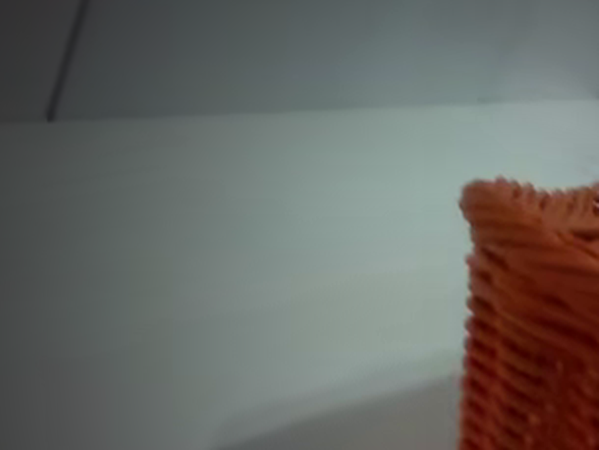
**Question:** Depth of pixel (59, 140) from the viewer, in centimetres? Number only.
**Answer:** 49.3

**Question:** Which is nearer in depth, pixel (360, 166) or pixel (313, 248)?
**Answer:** pixel (313, 248)

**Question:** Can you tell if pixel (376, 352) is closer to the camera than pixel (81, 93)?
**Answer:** Yes

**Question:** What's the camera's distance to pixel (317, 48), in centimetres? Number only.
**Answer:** 60.6

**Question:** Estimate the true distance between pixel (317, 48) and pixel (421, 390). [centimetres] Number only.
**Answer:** 24.6

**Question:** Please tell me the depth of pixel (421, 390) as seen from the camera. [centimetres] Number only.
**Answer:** 41.1

